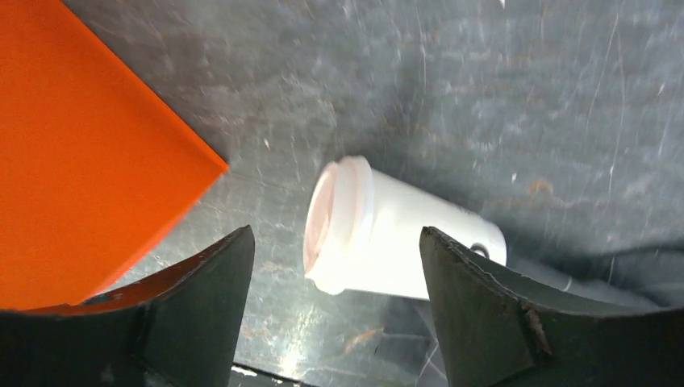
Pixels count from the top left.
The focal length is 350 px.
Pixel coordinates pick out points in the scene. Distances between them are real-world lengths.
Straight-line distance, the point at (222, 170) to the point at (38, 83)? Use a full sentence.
The direct distance between the point at (222, 170) and the point at (38, 83) works out to 114 millimetres.
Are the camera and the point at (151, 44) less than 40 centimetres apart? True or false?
true
